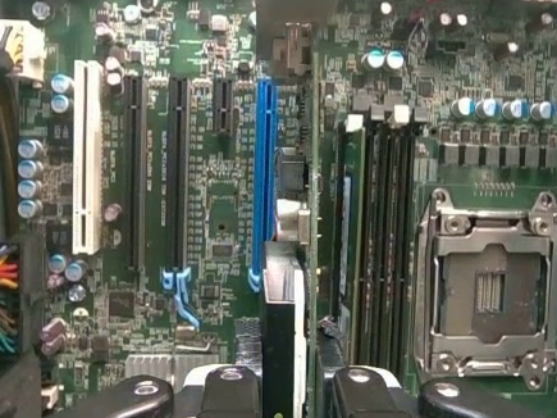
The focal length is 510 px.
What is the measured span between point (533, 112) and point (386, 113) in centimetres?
7.7

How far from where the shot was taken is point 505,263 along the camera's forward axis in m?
0.26

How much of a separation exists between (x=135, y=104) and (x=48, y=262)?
0.274ft

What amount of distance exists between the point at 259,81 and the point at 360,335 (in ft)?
0.43

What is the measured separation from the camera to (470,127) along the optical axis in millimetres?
250

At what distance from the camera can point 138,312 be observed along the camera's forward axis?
9.59 inches

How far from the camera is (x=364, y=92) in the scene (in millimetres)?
242

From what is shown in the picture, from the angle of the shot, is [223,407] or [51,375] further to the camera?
[51,375]

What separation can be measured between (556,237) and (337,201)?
0.378 feet

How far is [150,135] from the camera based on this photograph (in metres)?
0.23

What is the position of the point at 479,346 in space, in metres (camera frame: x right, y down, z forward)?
(0.101, 0.069, 0.259)

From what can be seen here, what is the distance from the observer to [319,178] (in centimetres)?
24.4

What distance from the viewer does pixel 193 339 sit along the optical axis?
0.811 feet

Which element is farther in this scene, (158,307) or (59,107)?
(158,307)

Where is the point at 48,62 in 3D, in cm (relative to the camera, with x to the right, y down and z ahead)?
(-10.7, -6.8, 22.6)

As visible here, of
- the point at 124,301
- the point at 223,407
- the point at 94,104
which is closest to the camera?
the point at 223,407

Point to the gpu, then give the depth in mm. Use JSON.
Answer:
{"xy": [282, 314], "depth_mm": 128}

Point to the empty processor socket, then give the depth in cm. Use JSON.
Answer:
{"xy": [489, 275], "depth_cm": 25.8}

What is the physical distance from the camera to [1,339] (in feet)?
0.68
